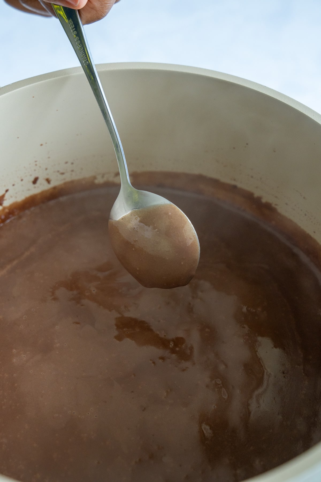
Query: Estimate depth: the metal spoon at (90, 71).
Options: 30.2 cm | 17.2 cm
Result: 30.2 cm
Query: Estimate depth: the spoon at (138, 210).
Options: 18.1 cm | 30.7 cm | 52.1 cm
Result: 30.7 cm
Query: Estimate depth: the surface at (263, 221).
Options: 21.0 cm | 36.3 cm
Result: 36.3 cm
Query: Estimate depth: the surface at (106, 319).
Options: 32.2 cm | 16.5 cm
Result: 32.2 cm
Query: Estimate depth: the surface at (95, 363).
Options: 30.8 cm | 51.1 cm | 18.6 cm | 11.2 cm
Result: 30.8 cm
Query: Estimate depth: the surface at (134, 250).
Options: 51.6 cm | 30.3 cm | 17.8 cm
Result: 30.3 cm
